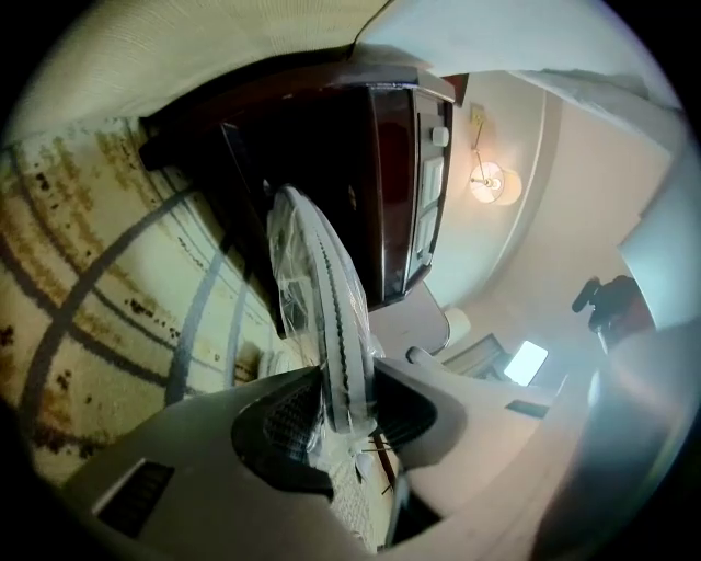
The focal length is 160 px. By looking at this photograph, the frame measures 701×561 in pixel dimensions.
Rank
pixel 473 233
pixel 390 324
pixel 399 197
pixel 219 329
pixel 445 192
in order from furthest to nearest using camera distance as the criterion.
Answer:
pixel 473 233, pixel 390 324, pixel 445 192, pixel 399 197, pixel 219 329

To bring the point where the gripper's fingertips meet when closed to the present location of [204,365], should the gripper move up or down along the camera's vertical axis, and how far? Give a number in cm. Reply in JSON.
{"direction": "down", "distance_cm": 5.9}

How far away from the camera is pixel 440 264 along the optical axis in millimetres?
1335

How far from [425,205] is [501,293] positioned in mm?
3492

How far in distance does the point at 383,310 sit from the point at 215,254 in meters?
0.747

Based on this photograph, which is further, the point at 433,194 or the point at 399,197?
the point at 433,194

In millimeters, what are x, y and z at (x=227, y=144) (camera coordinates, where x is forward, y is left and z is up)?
(145, 146, 164)

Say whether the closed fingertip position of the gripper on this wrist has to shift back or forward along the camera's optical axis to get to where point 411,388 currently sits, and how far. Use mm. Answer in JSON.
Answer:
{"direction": "back", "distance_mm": 47}

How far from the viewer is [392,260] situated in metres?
0.356

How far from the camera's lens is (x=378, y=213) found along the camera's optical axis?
268mm

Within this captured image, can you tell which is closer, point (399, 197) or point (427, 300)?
point (399, 197)

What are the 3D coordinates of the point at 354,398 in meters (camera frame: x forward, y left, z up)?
(0.078, -0.004, -0.065)

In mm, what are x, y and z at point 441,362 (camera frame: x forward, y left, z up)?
(1989, -1342, -1193)

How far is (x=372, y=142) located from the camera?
18.9 centimetres

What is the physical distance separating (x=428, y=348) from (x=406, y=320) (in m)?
0.169

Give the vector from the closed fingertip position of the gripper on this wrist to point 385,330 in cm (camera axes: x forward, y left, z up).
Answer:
(63.2, -17.3, -19.5)

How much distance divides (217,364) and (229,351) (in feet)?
0.121

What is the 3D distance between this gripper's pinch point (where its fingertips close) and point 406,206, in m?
0.263

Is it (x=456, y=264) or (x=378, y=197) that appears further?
(x=456, y=264)

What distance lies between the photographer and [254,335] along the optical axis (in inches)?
12.16

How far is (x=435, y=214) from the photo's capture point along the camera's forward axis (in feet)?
1.163

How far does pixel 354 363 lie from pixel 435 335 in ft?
2.415

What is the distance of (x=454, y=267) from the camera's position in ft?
4.756

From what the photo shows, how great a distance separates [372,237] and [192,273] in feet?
1.026

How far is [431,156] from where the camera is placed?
242 millimetres

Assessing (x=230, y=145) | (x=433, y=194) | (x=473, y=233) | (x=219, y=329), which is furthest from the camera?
(x=473, y=233)

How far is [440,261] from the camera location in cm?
130.2
